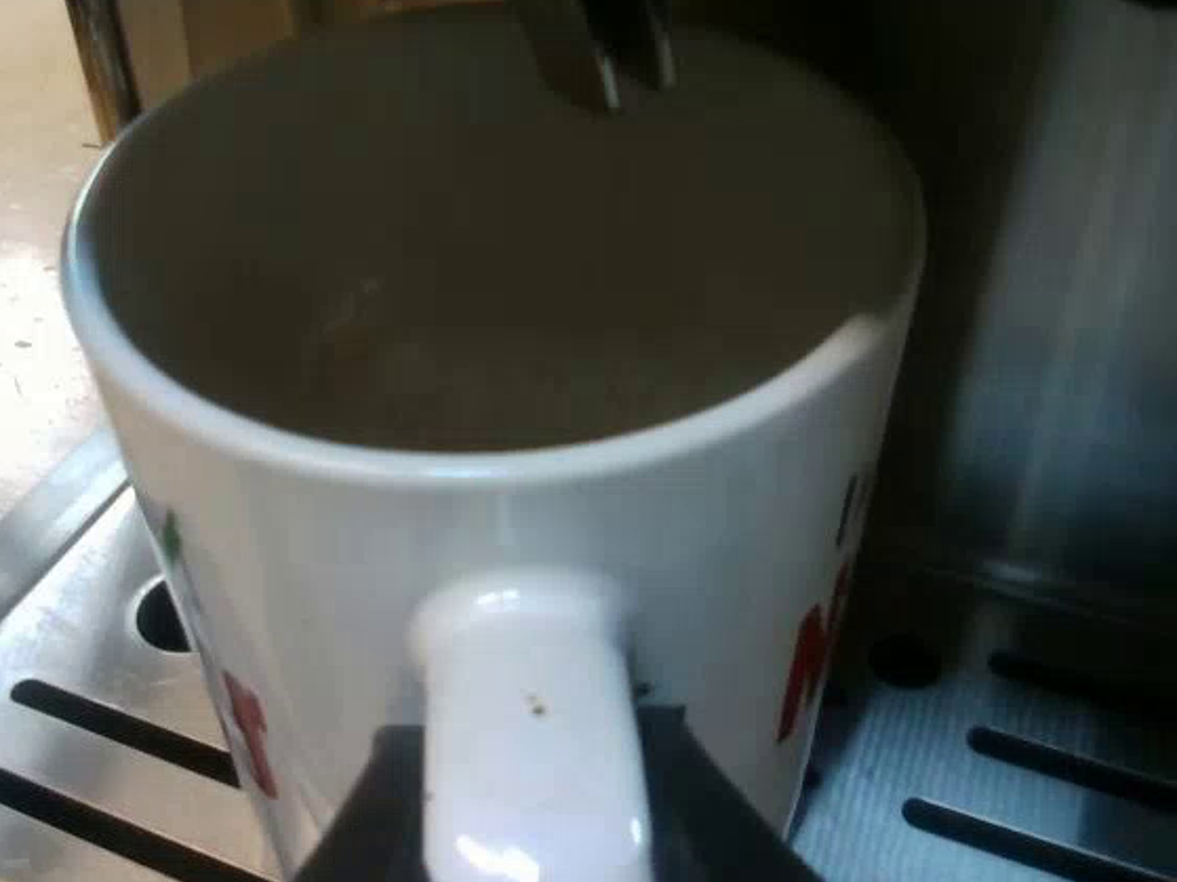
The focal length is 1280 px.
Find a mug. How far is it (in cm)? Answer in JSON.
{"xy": [500, 598], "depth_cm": 10.5}
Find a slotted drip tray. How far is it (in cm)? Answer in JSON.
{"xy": [992, 790], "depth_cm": 18.6}
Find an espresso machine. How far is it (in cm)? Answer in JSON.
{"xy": [43, 822], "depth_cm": 19.0}
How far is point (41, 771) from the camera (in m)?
0.196
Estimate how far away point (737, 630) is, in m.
0.122
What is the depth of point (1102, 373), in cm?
17.9
